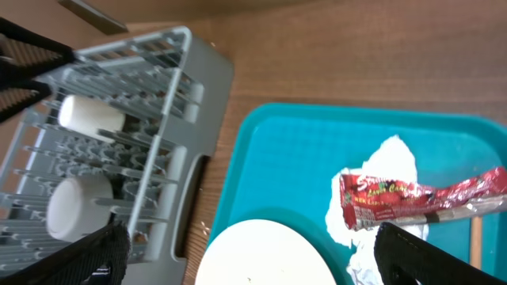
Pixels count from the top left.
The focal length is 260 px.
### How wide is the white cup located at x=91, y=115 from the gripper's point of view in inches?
2.4 inches

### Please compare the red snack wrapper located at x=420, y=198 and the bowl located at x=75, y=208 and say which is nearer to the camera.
The red snack wrapper

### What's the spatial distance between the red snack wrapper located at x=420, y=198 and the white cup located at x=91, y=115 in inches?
18.6 inches

